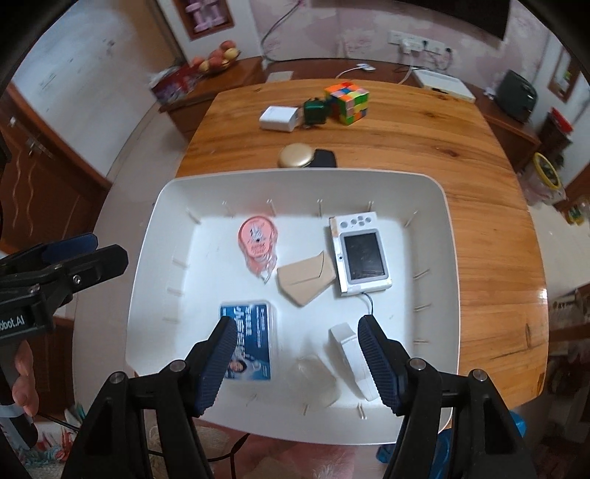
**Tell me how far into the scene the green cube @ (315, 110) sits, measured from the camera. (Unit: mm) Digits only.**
308

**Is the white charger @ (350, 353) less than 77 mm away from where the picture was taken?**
No

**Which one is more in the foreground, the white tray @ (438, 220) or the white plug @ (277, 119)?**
white tray

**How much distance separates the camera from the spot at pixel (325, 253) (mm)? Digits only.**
238

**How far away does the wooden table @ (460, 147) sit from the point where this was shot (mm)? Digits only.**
294

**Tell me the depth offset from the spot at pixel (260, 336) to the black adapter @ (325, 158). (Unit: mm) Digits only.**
70

